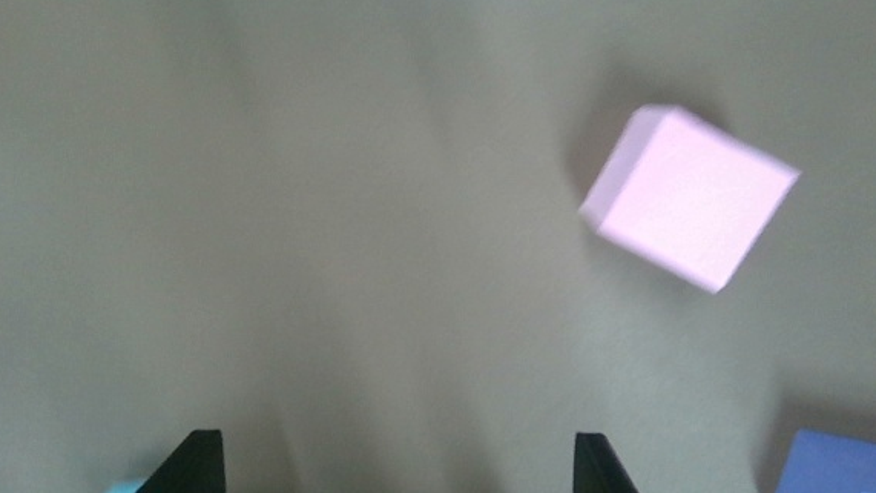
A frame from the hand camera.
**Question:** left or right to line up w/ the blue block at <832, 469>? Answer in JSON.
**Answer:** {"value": "right"}

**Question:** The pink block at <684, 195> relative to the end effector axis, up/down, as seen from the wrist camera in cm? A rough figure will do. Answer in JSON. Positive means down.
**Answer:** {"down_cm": -7}

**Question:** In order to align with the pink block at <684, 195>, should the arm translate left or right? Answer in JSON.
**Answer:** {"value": "right"}

